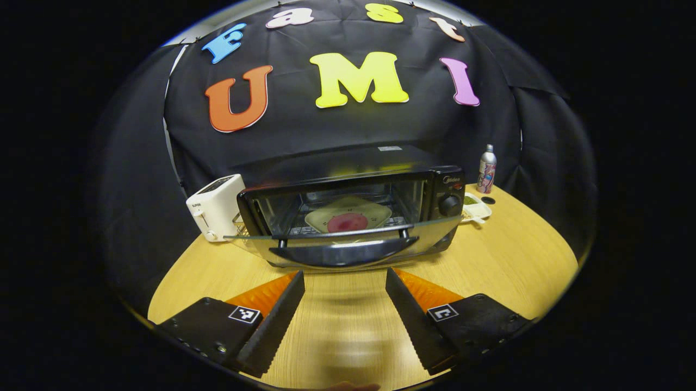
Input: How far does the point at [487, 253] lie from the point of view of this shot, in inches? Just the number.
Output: 9.4
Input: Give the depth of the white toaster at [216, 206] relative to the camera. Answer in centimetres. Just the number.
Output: 34.6
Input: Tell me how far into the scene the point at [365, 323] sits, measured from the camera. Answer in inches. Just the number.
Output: 7.1
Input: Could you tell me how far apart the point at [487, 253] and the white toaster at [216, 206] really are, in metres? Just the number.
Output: 0.616
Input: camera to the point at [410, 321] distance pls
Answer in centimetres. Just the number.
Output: 7.6
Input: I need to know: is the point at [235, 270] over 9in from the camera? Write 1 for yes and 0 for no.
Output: 1
